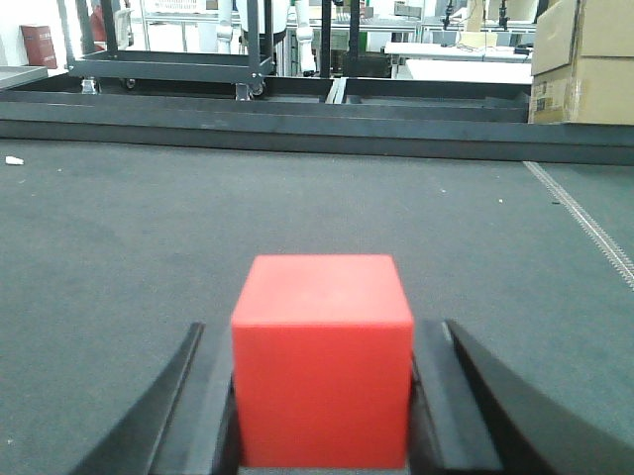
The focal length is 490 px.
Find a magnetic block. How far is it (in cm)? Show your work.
Location: (322, 372)
Edges: (233, 361), (412, 361)
Span in the image = 412 − 233 = 179 px
Actual span ≈ 3.3 cm
Depth = focal length × actual span ÷ span in the image = 490 × 3.3 ÷ 179 = 9.0 cm
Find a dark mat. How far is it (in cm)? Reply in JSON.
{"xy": [149, 228], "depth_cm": 70.9}
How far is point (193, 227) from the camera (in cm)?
71.5
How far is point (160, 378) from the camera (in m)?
0.092
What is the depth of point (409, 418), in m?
0.103
